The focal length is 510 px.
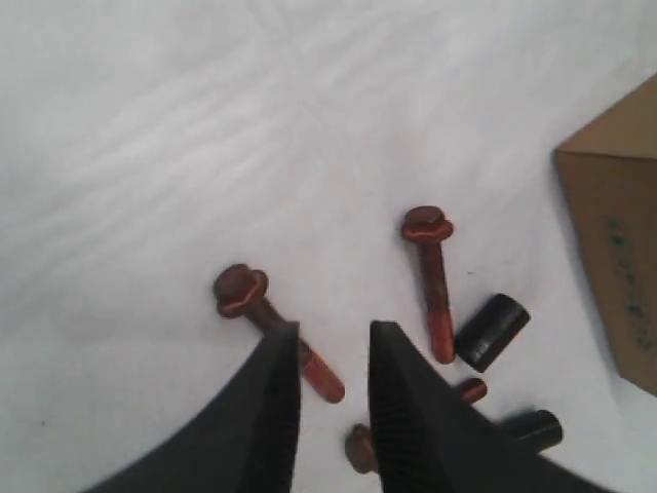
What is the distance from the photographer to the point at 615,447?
0.310 meters

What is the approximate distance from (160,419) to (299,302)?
2.52 inches

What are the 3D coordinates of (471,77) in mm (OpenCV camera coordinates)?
(59, -61, 210)

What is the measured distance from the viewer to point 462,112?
0.211 metres

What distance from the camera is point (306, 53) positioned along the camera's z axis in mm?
178

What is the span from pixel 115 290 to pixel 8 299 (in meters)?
0.030

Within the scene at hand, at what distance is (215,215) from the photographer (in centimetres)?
17.6

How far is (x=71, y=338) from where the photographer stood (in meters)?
0.165

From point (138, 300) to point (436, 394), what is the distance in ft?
0.393

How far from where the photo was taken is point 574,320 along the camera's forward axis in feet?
0.884

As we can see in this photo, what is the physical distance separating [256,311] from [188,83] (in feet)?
0.258

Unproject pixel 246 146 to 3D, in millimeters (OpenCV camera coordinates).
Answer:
(-29, -27, 176)

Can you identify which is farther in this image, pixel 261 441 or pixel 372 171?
pixel 372 171

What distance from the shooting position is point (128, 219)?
0.545 ft

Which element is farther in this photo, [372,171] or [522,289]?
[522,289]

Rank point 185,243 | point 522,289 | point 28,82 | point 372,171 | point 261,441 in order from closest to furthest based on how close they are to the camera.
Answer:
point 261,441
point 28,82
point 185,243
point 372,171
point 522,289

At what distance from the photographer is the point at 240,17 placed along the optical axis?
167mm

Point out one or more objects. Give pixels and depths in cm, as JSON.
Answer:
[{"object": "bolts", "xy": [272, 318], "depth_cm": 18.1}]
